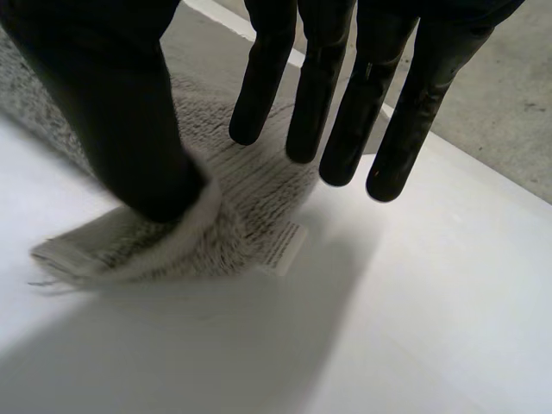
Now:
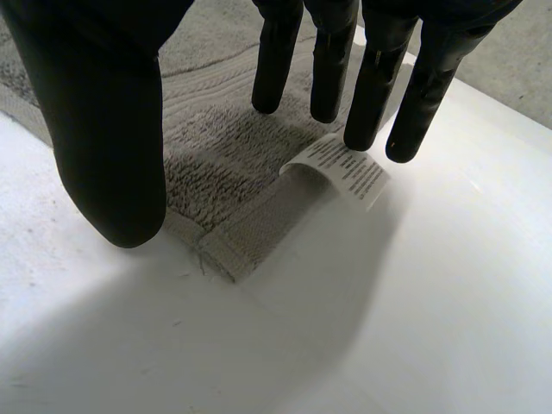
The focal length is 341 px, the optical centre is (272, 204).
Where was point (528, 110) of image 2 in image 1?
[486, 160]
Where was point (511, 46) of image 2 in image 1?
[471, 106]
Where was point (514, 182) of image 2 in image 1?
[479, 218]
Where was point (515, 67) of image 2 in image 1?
[475, 124]
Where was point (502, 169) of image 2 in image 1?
[469, 207]
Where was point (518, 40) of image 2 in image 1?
[477, 102]
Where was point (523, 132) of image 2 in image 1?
[484, 178]
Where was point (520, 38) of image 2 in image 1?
[478, 101]
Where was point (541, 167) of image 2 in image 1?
[499, 207]
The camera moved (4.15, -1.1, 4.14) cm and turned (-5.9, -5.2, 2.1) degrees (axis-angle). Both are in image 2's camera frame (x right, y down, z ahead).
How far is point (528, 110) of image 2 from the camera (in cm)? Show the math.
In image 1: (486, 160)
Lens distortion: small
Corrected for the turn = (486, 160) rotated by (5.9, 5.2, -2.1) degrees = (534, 110)
Disparity in x = 534 − 528 = 6 px, too small to triangulate
Depth ≈ 48.5 cm
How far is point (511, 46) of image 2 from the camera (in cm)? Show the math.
In image 1: (471, 106)
Lens distortion: small
Corrected for the turn = (471, 106) rotated by (5.9, 5.2, -2.1) degrees = (519, 51)
Disparity in x = 519 − 511 = 8 px, too small to triangulate
Depth ≈ 46.7 cm
